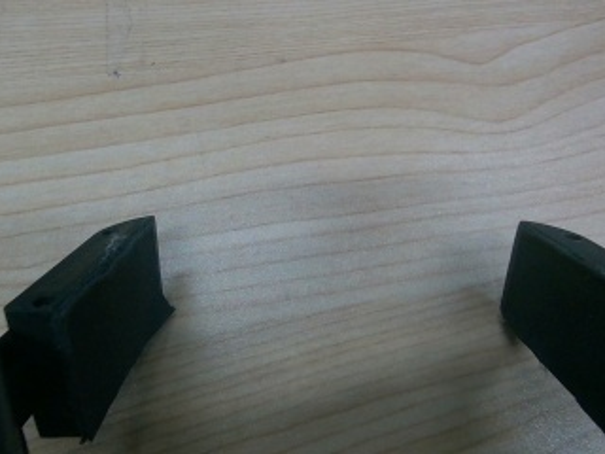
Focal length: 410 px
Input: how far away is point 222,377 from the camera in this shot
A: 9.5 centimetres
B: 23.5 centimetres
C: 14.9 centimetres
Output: A
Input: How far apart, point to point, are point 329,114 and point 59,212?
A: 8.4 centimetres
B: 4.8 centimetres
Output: A
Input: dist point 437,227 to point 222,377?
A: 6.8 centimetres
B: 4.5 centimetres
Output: A
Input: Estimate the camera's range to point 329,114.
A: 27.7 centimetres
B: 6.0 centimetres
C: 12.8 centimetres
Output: C
